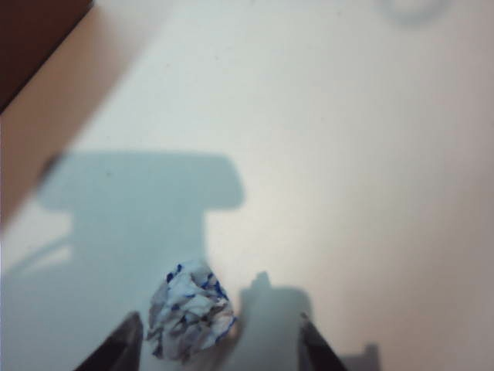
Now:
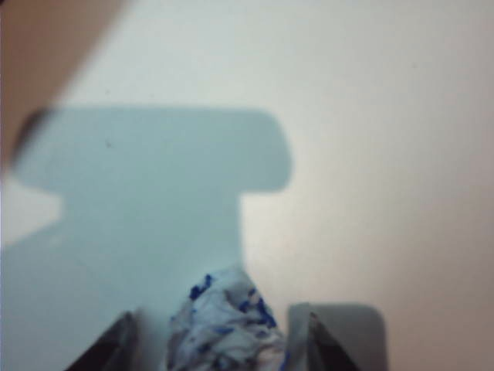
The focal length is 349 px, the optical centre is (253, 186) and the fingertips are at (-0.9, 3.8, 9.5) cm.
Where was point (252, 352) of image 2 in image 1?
[207, 309]
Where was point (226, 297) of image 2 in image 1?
[191, 279]
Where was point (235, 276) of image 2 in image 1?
[197, 263]
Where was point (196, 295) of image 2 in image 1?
[170, 278]
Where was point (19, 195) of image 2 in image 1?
[40, 215]
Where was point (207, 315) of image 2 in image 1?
[178, 290]
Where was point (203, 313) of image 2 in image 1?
[175, 289]
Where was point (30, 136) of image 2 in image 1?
[49, 172]
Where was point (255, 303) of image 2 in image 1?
[213, 284]
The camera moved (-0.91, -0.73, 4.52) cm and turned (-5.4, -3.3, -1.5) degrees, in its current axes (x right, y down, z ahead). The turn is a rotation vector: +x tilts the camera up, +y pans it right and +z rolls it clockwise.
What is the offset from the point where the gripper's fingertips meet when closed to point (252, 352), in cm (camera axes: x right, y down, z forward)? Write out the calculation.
Same point in image 1: (207, 309)
Lens distortion: small
With the camera's turn undone = (207, 309) rotated by (5.4, 3.3, 1.5) degrees = (226, 272)
Disparity in y = 272 - 352 = -80 px
Pixels from centre = 272 - 186 = 86 px
Depth = (focal length × move down - pixels from centre × move ahead) / disparity = (349 × (-0.73) - 86 × 4.52) / (-80) = (-254.77 - 388.72) / (-80) = -643.49 / (-80) = 8.0 cm
Right of the camera = (x - centre x) × depth / focal length = (252 - 253) × 8.0 / 349 = 0.0 cm
Down from the camera = (y - centre y) × depth / focal length = (352 - 186) × 8.0 / 349 = 3.8 cm
Offset = (right, down, depth) - fingertips = (0.0, 3.8, 8.0) - (-0.9, 3.8, 9.5) = (0.9, 0.0, -1.5) cm
Between the fingers? yes
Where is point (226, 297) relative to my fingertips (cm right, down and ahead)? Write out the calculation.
Same point in image 1: (191, 279)
Lens distortion: small
With the camera's turn undone = (191, 279) rotated by (5.4, 3.3, 1.5) degrees = (211, 243)
Disparity in y = 243 - 297 = -54 px
Pixels from centre = 243 - 186 = 57 px
Depth = (focal length × move down - pixels from centre × move ahead) / disparity = (349 × (-0.73) - 57 × 4.52) / (-54) = (-254.77 - 257.64) / (-54) = -512.41 / (-54) = 9.5 cm
Right of the camera = (x - centre x) × depth / focal length = (226 - 253) × 9.5 / 349 = -0.7 cm
Down from the camera = (y - centre y) × depth / focal length = (297 - 186) × 9.5 / 349 = 3.0 cm
Offset = (right, down, depth) - fingertips = (-0.7, 3.0, 9.5) - (-0.9, 3.8, 9.5) = (0.2, -0.8, 0.0) cm
Between the fingers? yes
